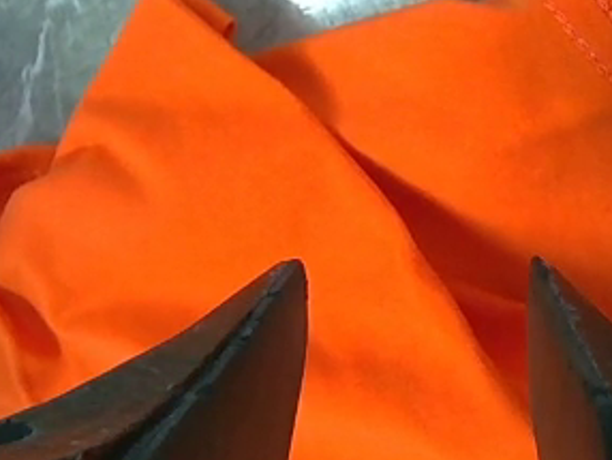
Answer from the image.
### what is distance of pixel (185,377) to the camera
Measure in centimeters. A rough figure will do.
I'd estimate 10 centimeters.

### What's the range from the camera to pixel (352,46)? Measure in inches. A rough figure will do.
8 inches, roughly.

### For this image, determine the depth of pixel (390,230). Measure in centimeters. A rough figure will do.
The depth is 19 centimeters.

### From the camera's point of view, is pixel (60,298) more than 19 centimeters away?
Yep.

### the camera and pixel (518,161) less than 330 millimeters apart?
Yep.

